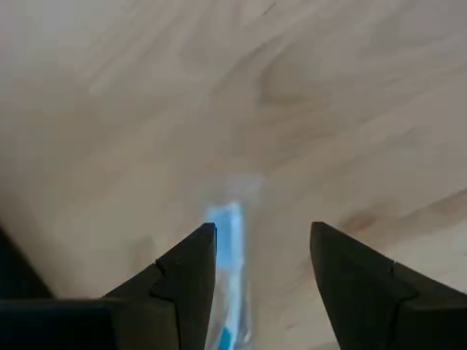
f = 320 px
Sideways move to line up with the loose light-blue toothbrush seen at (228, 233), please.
left by 0.012 m
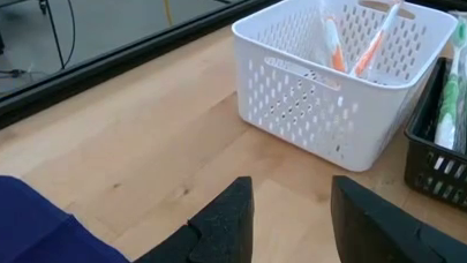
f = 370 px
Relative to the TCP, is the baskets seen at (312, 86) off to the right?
yes
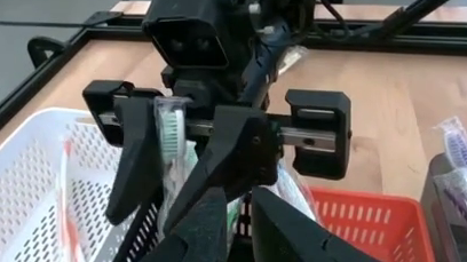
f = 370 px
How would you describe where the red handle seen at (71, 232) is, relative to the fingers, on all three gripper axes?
left by 0.131 m, down by 0.148 m and forward by 0.196 m
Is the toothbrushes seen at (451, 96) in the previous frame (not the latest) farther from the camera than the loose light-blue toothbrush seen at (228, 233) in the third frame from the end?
yes
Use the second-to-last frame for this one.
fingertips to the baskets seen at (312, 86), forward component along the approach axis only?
0.161 m
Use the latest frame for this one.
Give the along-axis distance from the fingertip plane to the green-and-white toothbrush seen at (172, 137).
0.128 m
